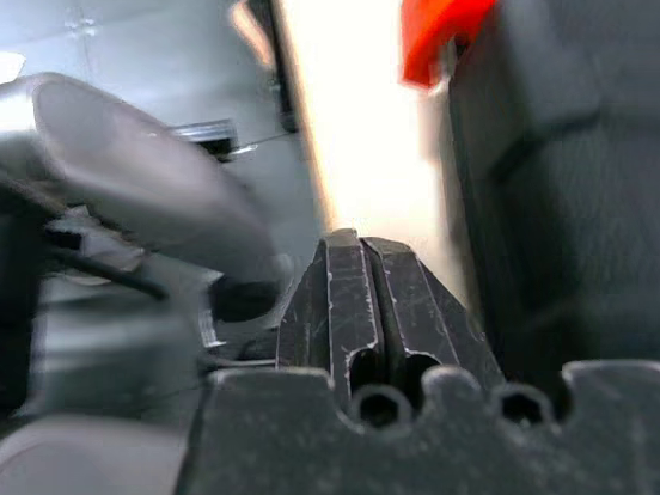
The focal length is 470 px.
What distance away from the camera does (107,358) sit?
0.946 m

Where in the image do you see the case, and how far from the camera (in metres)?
(596, 165), 0.098 metres

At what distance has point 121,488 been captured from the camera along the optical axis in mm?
254

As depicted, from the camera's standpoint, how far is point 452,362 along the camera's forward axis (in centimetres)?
6.2

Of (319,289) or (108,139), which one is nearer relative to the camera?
(319,289)

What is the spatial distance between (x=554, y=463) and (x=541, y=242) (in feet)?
0.202

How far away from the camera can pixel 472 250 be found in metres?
0.133

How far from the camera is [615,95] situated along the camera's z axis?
10.2cm

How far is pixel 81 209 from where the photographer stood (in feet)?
1.082

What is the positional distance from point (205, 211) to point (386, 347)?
1.165ft

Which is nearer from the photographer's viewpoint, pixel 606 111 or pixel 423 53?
pixel 606 111

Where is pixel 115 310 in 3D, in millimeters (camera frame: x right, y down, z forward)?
(-447, 130, 987)

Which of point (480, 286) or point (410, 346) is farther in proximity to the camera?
point (480, 286)

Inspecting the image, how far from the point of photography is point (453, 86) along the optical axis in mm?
141

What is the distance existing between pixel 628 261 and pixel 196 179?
0.347 meters

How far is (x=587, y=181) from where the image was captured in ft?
0.321

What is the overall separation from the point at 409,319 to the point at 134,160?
0.320 metres

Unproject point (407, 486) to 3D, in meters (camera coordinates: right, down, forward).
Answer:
(0.007, 0.021, 0.043)
